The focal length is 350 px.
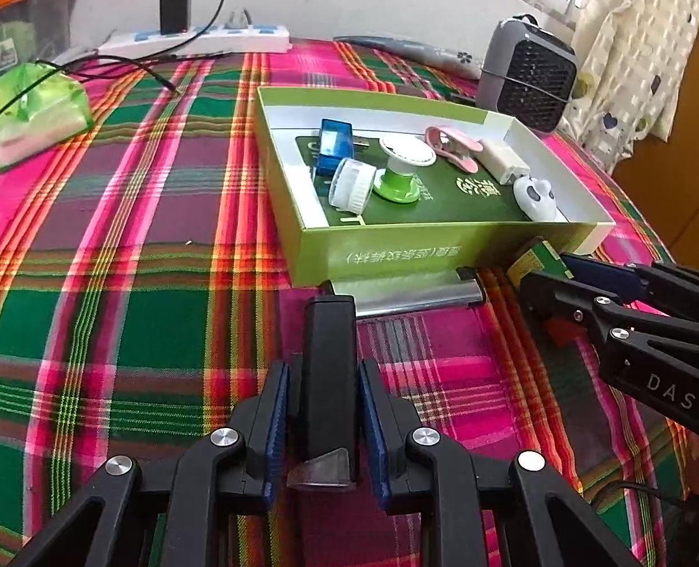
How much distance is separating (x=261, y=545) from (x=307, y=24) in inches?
28.15

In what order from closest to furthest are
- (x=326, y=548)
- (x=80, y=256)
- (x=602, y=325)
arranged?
(x=326, y=548), (x=602, y=325), (x=80, y=256)

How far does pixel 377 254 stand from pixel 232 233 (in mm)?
73

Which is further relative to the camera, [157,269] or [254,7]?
[254,7]

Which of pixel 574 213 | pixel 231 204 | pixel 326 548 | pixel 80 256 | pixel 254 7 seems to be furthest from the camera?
pixel 254 7

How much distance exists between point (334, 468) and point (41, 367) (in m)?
0.124

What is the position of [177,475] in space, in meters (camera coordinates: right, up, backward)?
(-0.036, -0.042, -0.061)

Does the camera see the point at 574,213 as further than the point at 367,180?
Yes

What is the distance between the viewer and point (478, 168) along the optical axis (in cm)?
26.1

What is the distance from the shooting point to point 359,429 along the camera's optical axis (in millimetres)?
102

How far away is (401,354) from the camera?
0.145 metres

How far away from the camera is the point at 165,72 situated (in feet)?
0.943

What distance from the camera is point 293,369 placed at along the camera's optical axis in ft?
0.385

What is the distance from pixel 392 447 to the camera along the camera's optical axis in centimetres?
7.7

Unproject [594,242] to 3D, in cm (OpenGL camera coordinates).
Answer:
(18.6, 3.0, -21.7)

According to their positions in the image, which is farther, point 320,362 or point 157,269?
point 157,269

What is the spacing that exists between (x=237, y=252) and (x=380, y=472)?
0.392 feet

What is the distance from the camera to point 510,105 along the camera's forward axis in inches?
12.48

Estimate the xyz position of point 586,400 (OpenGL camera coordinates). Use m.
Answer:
(0.129, -0.062, -0.149)

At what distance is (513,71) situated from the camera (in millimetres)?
289

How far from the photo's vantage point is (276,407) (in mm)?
93

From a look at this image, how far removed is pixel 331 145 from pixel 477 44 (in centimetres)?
67.4

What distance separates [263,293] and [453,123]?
22.9cm
